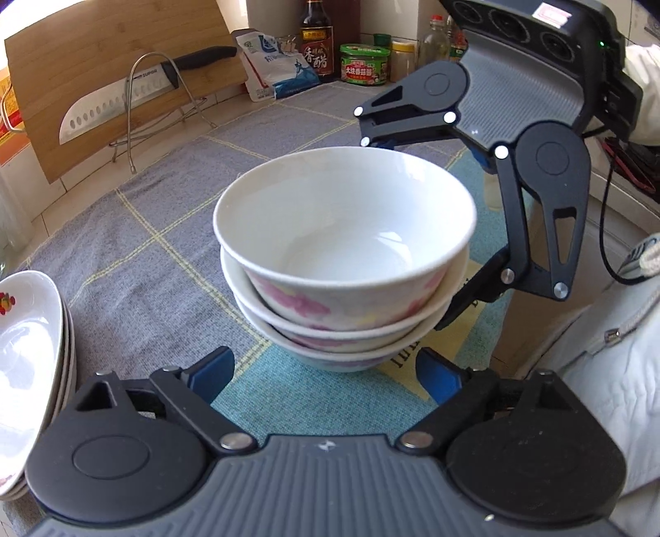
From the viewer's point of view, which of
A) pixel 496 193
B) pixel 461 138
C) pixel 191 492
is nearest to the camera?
pixel 191 492

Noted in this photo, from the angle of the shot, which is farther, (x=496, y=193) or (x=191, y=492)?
(x=496, y=193)

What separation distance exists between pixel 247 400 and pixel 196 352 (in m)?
0.046

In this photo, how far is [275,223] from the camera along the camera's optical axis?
16.1 cm

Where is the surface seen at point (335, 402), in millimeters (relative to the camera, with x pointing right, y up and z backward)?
(5, -66, -154)

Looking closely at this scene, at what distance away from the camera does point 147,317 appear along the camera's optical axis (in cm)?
18.6

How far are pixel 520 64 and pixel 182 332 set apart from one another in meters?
0.254

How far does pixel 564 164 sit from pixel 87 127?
46.2 cm

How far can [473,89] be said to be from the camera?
0.447ft

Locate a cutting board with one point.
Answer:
(103, 51)

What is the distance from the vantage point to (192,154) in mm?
342

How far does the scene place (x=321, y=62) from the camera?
513mm

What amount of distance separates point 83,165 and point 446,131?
49.3 cm

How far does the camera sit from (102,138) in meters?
0.286

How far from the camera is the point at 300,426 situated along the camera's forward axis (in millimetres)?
144

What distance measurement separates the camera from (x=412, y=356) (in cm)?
17.1

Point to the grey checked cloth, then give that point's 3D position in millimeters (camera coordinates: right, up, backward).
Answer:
(144, 256), at (-154, 17, -227)

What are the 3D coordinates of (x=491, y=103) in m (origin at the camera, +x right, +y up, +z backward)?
(0.089, 0.094, -0.130)

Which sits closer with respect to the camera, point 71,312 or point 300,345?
point 300,345
